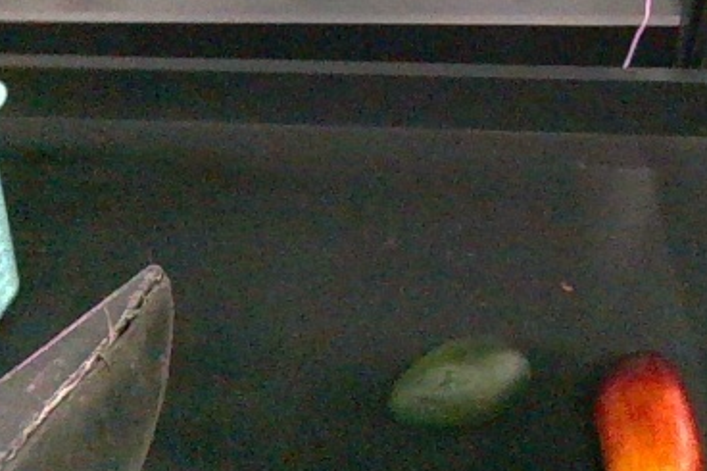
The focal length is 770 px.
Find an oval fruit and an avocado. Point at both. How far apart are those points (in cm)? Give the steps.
Oval fruit: pixel (652, 439), depth ≈ 45.8 cm
Avocado: pixel (460, 381), depth ≈ 50.7 cm
Offset in the image plane ≈ 11.5 cm
Depth offset = 50.7 − 45.8 = 4.9 cm
Total distance = √(offset in the image plane² + depth offset²) = √(11.5² + 4.9²) = 12.5 cm
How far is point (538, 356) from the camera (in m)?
0.572
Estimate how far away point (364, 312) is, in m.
0.615
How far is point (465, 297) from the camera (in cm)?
62.8
